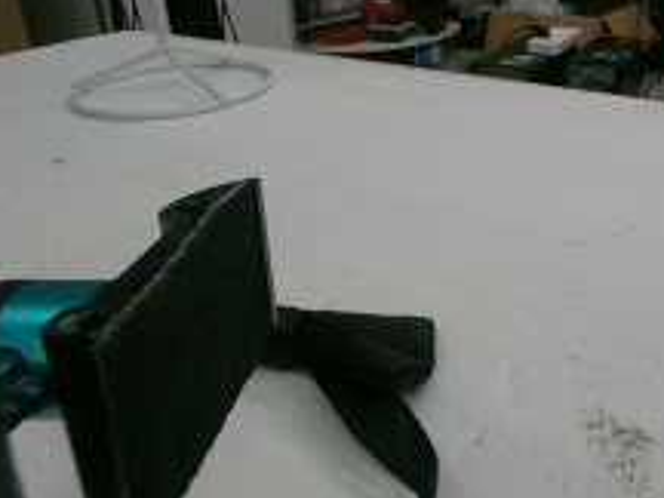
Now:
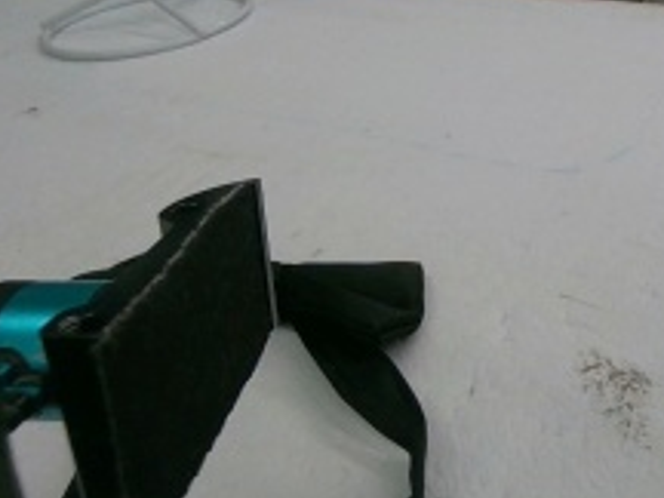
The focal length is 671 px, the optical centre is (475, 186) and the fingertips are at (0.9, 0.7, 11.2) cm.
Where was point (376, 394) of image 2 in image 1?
[389, 436]
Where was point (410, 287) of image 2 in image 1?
[422, 338]
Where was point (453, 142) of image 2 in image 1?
[464, 212]
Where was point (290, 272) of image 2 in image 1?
[307, 317]
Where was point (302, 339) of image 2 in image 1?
[318, 383]
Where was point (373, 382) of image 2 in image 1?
[386, 424]
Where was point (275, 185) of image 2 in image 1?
[291, 242]
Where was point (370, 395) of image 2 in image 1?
[382, 436]
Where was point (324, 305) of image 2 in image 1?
[339, 347]
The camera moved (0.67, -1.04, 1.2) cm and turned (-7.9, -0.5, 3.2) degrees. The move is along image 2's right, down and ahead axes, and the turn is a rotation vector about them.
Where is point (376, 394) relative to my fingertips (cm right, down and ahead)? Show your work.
Match in image 1: (389, 436)
Lens distortion: small
Corrected for the turn = (389, 436) rotated by (7.9, 0.5, -3.2) degrees = (409, 339)
Disparity in y = 339 - 394 = -55 px
Pixels from centre = 339 - 186 = 153 px
Depth = (focal length · move down - pixels from centre · move ahead) / disparity = (671 · (-1.04) - 153 · 1.2) / (-55) = (-697.84 - 183.6) / (-55) = -881.44 / (-55) = 16.0 cm
Right of the camera = (x - centre x) · depth / focal length = (376 - 475) · 16.0 / 671 = -2.4 cm
Down from the camera = (y - centre y) · depth / focal length = (394 - 186) · 16.0 / 671 = 5.0 cm
From the fingertips = (right, down, depth) - fingertips = (-2.4, 5.0, 16.0) - (0.9, 0.7, 11.2) = (-3.3, 4.3, 4.8) cm
Is that point where the fingertips would close? no
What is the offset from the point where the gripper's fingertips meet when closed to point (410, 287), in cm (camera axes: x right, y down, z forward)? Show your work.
Match in image 1: (422, 338)
Lens distortion: small
Corrected for the turn = (422, 338) rotated by (7.9, 0.5, -3.2) degrees = (435, 246)
Disparity in y = 246 - 287 = -41 px
Pixels from centre = 246 - 186 = 60 px
Depth = (focal length · move down - pixels from centre · move ahead) / disparity = (671 · (-1.04) - 60 · 1.2) / (-41) = (-697.84 - 72) / (-41) = -769.84 / (-41) = 18.8 cm
Right of the camera = (x - centre x) · depth / focal length = (410 - 475) · 18.8 / 671 = -1.8 cm
Down from the camera = (y - centre y) · depth / focal length = (287 - 186) · 18.8 / 671 = 2.8 cm
From the fingertips = (right, down, depth) - fingertips = (-1.8, 2.8, 18.8) - (0.9, 0.7, 11.2) = (-2.7, 2.1, 7.6) cm
Is that point where the fingertips would close? no
